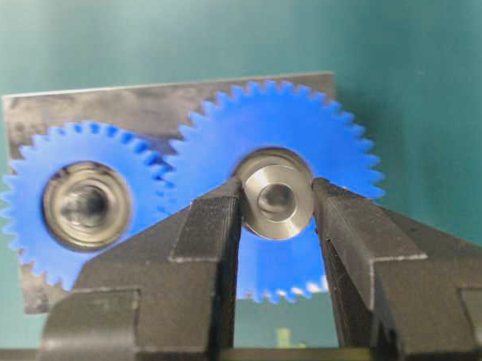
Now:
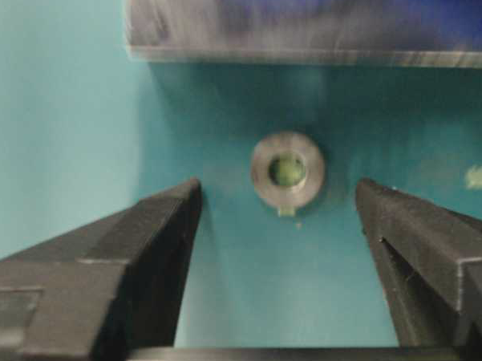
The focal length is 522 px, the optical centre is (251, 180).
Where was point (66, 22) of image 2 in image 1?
out of view
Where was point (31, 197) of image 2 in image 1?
out of view
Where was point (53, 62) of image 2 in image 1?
out of view
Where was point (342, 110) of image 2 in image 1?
hidden
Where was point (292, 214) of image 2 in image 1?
out of view
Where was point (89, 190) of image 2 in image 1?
out of view
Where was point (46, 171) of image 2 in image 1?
out of view
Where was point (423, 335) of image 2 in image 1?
on the gripper
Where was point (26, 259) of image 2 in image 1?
on the gripper
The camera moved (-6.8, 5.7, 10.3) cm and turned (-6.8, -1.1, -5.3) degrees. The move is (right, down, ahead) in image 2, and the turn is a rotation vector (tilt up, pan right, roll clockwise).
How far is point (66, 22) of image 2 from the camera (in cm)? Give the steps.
Match in image 1: out of view, so can't triangulate
Estimated depth ≈ 16.1 cm
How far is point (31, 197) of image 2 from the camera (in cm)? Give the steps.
Match in image 1: out of view, so can't triangulate
Estimated depth ≈ 17.0 cm
